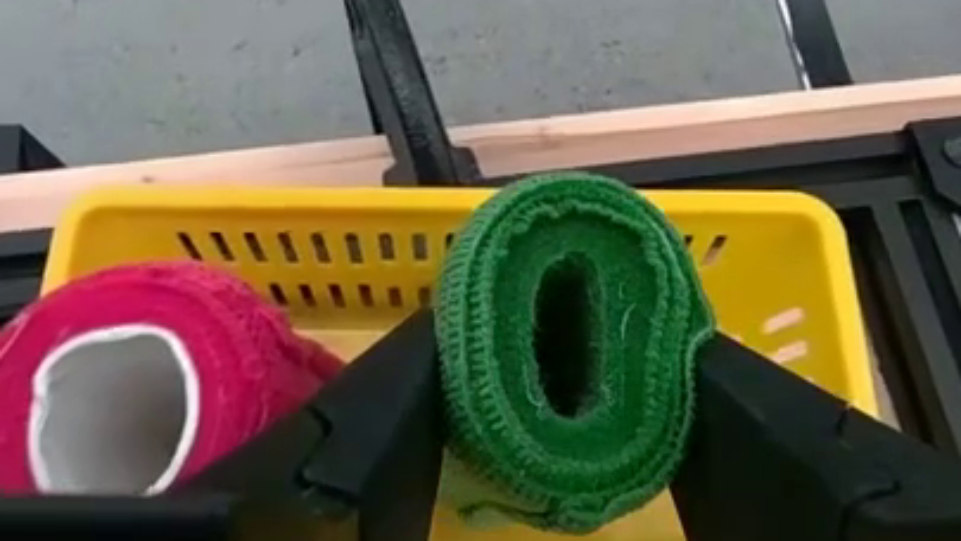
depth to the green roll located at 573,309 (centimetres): 10
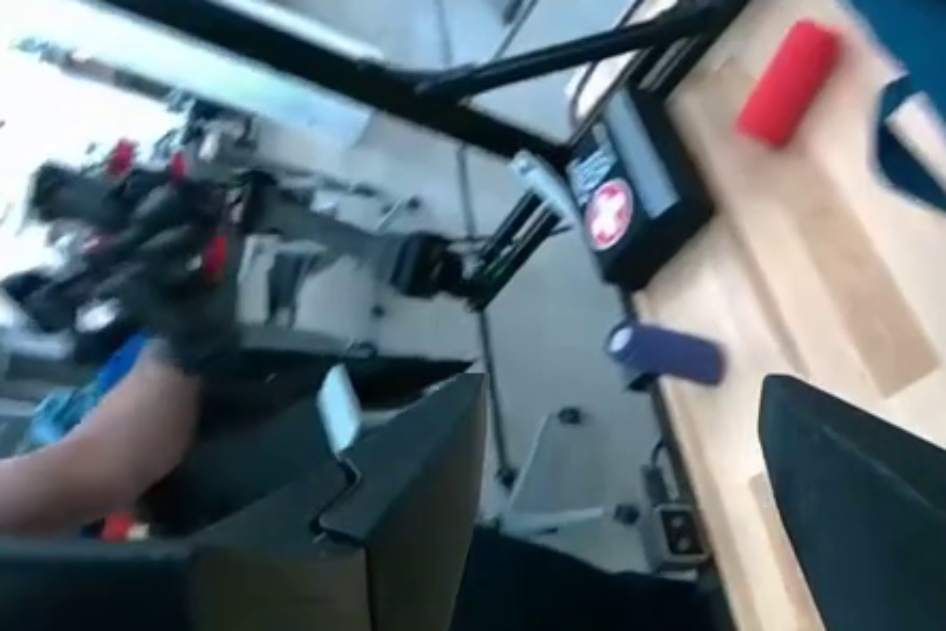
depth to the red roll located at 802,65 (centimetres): 57
